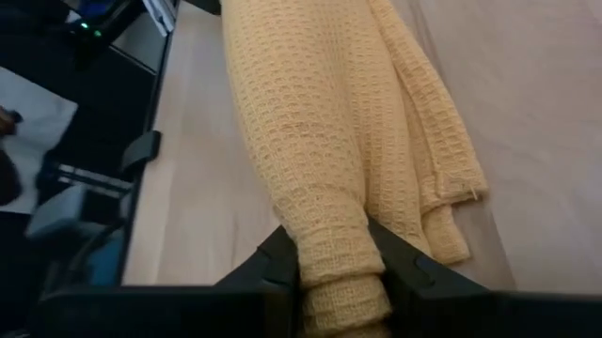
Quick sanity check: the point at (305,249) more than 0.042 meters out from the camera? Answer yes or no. yes
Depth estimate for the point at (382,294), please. 0.070 meters
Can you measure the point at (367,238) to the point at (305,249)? 0.016 meters
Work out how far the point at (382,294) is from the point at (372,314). 0.006 meters
